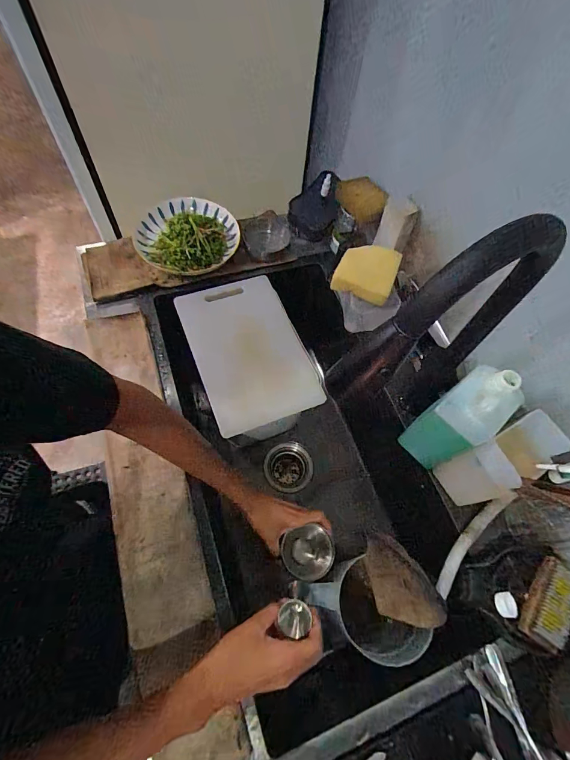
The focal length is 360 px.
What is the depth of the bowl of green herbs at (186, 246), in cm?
73.3
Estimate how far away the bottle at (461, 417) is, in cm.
50.5
